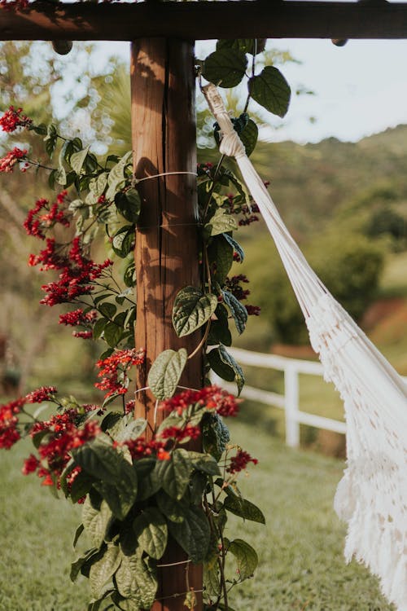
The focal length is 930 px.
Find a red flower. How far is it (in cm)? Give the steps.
Pixel: (203, 400)
Endpoints: (163, 401), (236, 401)
Span in pixels = 236 - 163 = 73 px
True span ~ 16.2 cm
Distance = focal length * true span / span in pixels = 930 * 16.2 / 73 = 206.4 cm
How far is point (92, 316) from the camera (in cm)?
254.2
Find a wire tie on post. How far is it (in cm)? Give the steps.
Pixel: (156, 176)
Endpoints: (131, 182), (195, 172)
Span in pixels = sqrt((195 - 131)**2 + (182 - 172)**2) = 65 px
True span ~ 15.6 cm
Distance = focal length * true span / span in pixels = 930 * 15.6 / 65 = 223.2 cm
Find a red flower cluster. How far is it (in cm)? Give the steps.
Pixel: (69, 273)
Endpoints: (31, 264), (112, 263)
Span in pixels = sqrt((112 - 31)**2 + (264 - 263)**2) = 81 px
True span ~ 20.2 cm
Distance = focal length * true span / span in pixels = 930 * 20.2 / 81 = 231.9 cm
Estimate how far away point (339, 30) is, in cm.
230.4
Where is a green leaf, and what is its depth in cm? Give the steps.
Pixel: (106, 463)
Endpoints: (80, 446), (136, 485)
Span in pixels = sqrt((136 - 80)**2 + (485 - 446)**2) = 68 px
True span ~ 14.9 cm
Distance = focal length * true span / span in pixels = 930 * 14.9 / 68 = 203.8 cm
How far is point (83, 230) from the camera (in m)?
2.13
